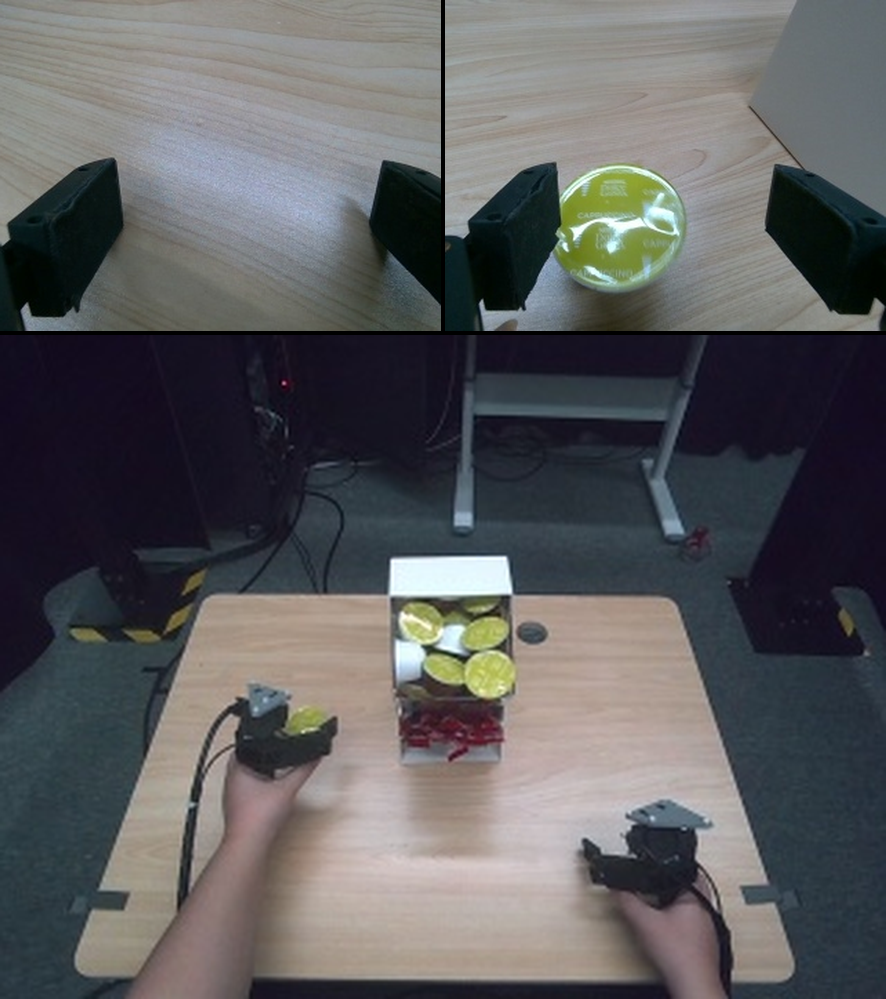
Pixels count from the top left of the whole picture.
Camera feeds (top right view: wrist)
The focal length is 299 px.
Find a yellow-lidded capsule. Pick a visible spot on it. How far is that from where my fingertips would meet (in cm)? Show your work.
Where the fingertips would meet: at (661, 182), depth ≈ 11.2 cm
Yellow-lidded capsule: at (622, 229), depth ≈ 9.8 cm
Ahead = object depth - fingertip depth = 9.8 - 11.2 = -1.4 cm
Right of the fingertips ≈ -1.4 cm
Down from the fingertips ≈ 1.5 cm
Total distance = √(ahead² + right² + down²) = √((-1.4)² + (-1.4)² + 1.5²) = 2.5 cm
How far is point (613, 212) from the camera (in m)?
0.10
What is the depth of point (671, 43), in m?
0.27
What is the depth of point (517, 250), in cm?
6.8
